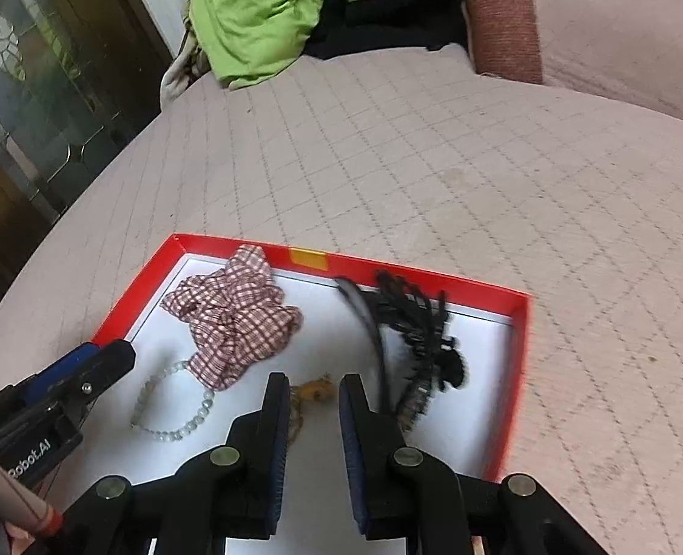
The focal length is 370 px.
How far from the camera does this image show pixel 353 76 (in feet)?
1.43

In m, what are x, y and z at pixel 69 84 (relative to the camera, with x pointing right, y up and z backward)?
(-0.659, 0.492, -0.645)

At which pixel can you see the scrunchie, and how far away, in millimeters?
[238, 318], 203 millimeters

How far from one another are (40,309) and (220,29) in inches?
19.02

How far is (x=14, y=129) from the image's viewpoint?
551 millimetres

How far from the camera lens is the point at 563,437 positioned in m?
0.15

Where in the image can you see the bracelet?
(170, 435)

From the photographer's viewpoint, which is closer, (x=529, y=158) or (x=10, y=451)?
(x=10, y=451)

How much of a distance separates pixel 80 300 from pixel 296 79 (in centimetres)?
39.9

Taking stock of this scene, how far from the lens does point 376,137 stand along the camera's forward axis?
34.7 cm

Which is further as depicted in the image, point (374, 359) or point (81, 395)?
point (374, 359)

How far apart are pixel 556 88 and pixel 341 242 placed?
35.6 centimetres

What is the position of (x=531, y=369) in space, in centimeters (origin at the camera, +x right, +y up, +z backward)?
(10.4, -4.9, -18.0)

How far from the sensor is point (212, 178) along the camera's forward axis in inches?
14.79

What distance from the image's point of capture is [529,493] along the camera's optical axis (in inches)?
2.43

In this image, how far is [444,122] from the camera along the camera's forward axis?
1.130 ft

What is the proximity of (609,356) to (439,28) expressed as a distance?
49.7 cm

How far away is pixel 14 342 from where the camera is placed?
30.4cm

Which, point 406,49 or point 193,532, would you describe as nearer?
point 193,532
